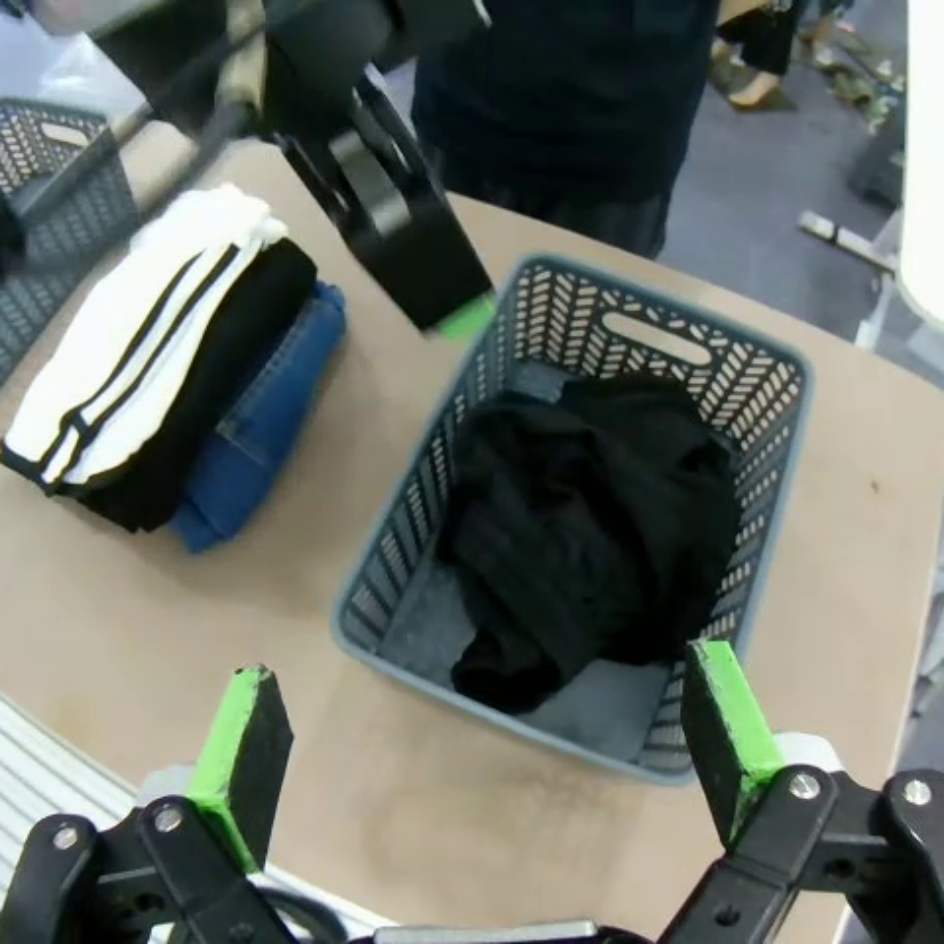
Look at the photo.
does moving the black garment located at (592, 510) to the dark garment located at (571, 99) mean bringing it closer to the camera or farther from the camera? Answer in JSON.
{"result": "farther"}
Identify the direction, left or right, in which the blue denim jeans located at (244, 457) must move to be horizontally centred in the picture. Answer in JSON.
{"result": "right"}
In image coordinates, is the basket located at (567, 319) located right or left of the blue denim jeans located at (244, 457)? Answer in JSON.
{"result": "right"}
Would a person carrying the blue denim jeans located at (244, 457) over to the dark garment located at (571, 99) have to move it toward the right or the left side of the photo? Answer in JSON.
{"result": "right"}
Toward the basket located at (567, 319), does the black garment located at (592, 510) need to move up or down in the image? Answer in JSON.
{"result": "up"}
I need the image direction: is the dark garment located at (571, 99) up or down from the blue denim jeans located at (244, 457) in this shot? Answer in JSON.
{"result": "up"}
if the fingers only open to 400 mm, is the black garment located at (592, 510) narrow enough for them? Answer in JSON.
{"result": true}
